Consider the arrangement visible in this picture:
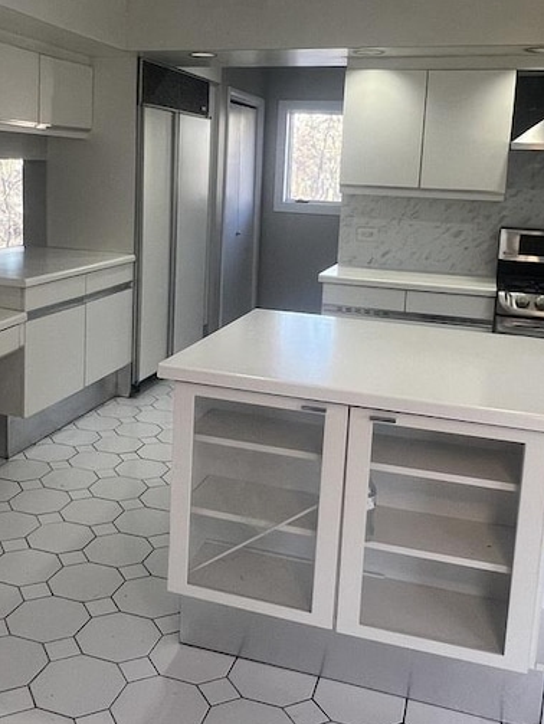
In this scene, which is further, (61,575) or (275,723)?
(61,575)

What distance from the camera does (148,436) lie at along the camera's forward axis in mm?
4093

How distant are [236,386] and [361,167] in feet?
8.53

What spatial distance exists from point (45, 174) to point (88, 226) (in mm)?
411

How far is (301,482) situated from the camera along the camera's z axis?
232 cm

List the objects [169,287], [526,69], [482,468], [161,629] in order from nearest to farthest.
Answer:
[482,468]
[161,629]
[526,69]
[169,287]

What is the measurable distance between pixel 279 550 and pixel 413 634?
460mm

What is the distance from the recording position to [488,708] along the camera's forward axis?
87.5 inches

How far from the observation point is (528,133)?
158 inches

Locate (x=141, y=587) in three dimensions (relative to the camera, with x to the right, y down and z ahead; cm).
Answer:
(-44, 75, 271)

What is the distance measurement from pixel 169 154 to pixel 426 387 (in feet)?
10.0

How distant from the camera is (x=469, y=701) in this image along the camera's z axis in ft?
7.32

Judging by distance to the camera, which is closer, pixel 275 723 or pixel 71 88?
pixel 275 723

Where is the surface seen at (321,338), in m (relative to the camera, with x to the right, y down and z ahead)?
(0.15, -0.08, 2.53)

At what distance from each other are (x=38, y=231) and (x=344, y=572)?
311cm

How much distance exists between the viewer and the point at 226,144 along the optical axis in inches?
218

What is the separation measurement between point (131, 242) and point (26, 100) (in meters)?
1.01

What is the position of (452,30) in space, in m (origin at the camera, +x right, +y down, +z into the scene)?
(0.85, -1.56, 3.68)

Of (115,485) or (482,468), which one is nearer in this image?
(482,468)

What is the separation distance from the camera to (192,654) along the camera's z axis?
2393mm

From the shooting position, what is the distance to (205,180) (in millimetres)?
5216

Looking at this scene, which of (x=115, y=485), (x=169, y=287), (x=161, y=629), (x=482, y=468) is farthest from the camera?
(x=169, y=287)

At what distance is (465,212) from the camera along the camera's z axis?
180 inches
